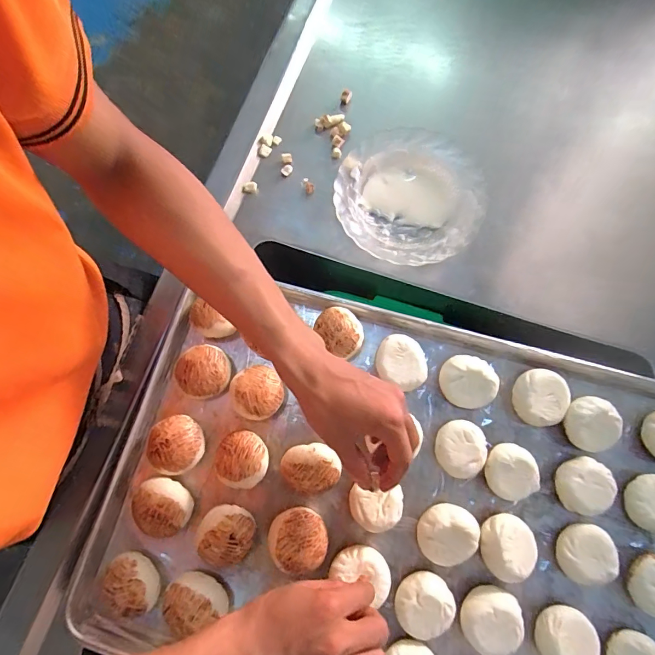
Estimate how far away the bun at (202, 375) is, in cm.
46.1
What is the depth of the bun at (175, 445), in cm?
44.0
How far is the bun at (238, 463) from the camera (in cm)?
43.5
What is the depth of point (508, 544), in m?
0.39
